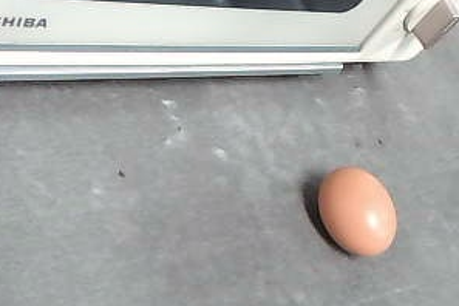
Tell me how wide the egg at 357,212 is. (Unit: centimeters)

5.8cm

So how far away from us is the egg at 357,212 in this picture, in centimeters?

42.9cm

